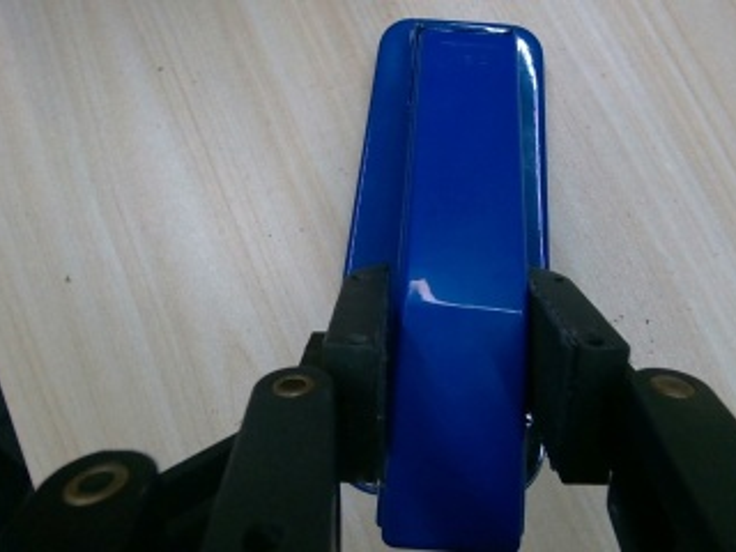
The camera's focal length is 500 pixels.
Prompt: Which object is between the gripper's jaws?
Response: The blue stapler is between the two black jaws.

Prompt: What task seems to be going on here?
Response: The gripper seems to be grasping a blue stapler.

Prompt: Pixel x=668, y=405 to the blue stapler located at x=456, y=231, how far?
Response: Approximately 43 millimeters.

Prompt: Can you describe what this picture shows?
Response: A shiny blue stapler sits between the two black jaws of a gripper, above a pale wood-grain surface.

